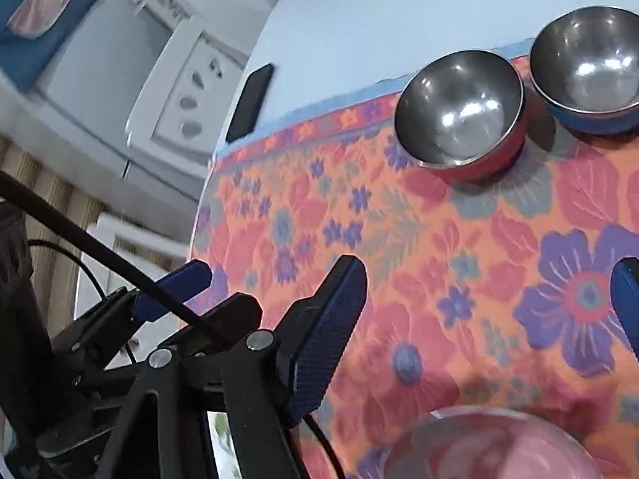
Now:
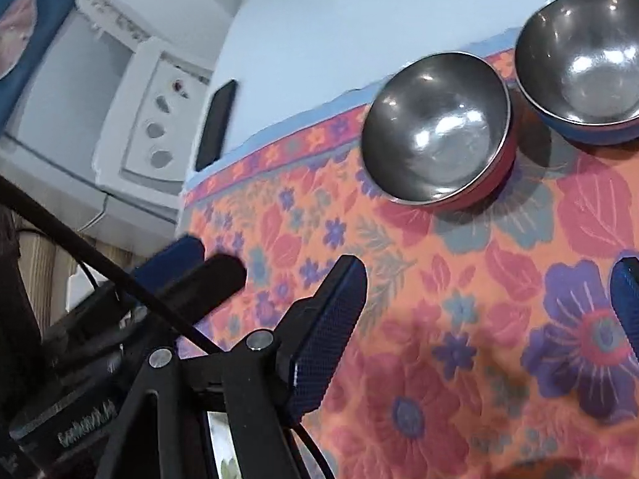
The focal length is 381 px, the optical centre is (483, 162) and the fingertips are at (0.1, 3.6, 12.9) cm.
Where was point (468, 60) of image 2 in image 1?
[493, 57]
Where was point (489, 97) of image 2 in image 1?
[507, 89]
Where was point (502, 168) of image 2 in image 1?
[511, 148]
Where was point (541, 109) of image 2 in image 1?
[548, 98]
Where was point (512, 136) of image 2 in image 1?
[522, 121]
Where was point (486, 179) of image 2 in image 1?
[497, 154]
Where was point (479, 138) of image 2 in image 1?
[495, 123]
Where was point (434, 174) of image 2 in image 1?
[455, 150]
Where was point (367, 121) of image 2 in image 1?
[400, 100]
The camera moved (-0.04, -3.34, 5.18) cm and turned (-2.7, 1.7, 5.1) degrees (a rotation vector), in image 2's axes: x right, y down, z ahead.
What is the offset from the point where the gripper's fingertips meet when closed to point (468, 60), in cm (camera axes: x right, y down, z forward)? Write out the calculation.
In image 1: (493, 57)
Lens distortion: small
With the camera's turn undone = (493, 57) rotated by (2.7, -1.7, -5.1) degrees = (471, 37)
Shift in y = 37 - 60 = -23 px
Pixels from centre = 37 - 162 = -125 px
Depth = (focal length * move down - pixels from centre * move ahead) / shift = (381 * (-3.34) - (-125) * 5.18) / (-23) = (-1272.54 - (-647.5)) / (-23) = -625.04 / (-23) = 27.2 cm
Right of the camera: about -1.1 cm
Down from the camera: about -7.6 cm
Offset = (right, down, depth) - fingertips = (-1.1, -7.6, 27.2) - (0.1, 3.6, 12.9) = (-1.2, -11.2, 14.3) cm
Would the fingertips close on that exact spot? no
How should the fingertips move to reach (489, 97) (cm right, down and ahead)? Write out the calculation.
In image 1: (507, 89)
Lens distortion: small
With the camera's turn undone = (507, 89) rotated by (2.7, -1.7, -5.1) degrees = (488, 69)
Shift in y = 69 - 97 = -28 px
Pixels from centre = 69 - 162 = -93 px
Depth = (focal length * move down - pixels from centre * move ahead) / shift = (381 * (-3.34) - (-93) * 5.18) / (-28) = (-1272.54 - (-481.74)) / (-28) = -790.8 / (-28) = 28.2 cm
Right of the camera = (x - centre x) * depth / focal length = (489 - 483) * 28.2 / 381 = 0.4 cm
Down from the camera = (y - centre y) * depth / focal length = (97 - 162) * 28.2 / 381 = -4.8 cm
Offset = (right, down, depth) - fingertips = (0.4, -4.8, 28.2) - (0.1, 3.6, 12.9) = (0.3, -8.4, 15.3) cm
Would the fingertips close on that exact spot? no
